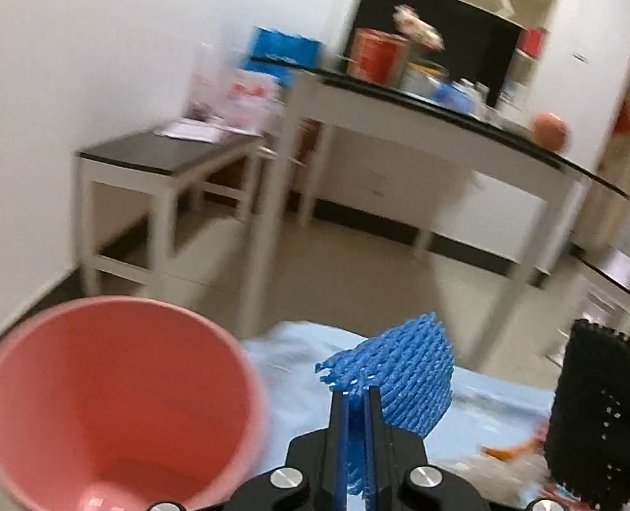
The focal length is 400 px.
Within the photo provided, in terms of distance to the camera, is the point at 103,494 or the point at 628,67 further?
the point at 628,67

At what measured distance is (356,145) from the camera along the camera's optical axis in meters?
1.895

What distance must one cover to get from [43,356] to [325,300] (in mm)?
1169

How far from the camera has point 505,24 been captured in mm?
1348

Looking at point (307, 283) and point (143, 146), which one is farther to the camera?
point (307, 283)

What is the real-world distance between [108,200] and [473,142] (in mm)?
1050

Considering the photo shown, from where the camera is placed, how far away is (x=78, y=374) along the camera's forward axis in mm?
316

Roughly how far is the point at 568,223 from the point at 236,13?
2.024 meters

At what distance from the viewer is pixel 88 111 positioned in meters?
0.879

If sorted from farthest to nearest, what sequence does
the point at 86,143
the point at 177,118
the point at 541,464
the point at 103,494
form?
the point at 177,118 → the point at 86,143 → the point at 103,494 → the point at 541,464

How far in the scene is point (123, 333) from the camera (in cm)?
33.2

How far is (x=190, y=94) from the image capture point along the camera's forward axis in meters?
1.472

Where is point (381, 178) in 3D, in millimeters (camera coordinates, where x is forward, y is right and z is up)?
(1944, 328, 392)

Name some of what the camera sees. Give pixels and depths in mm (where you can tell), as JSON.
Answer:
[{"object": "low side table", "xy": [160, 159], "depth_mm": 953}, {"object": "blue foam net sleeve", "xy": [405, 377]}, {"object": "pink bin", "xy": [115, 409], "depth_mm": 353}, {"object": "black sleeve", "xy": [610, 415], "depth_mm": 148}]

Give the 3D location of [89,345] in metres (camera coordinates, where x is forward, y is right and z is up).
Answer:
(0.320, -0.213, -0.077)

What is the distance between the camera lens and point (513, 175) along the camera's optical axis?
2.405 feet

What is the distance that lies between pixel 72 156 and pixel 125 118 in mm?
261

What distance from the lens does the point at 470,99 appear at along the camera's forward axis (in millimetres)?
1063
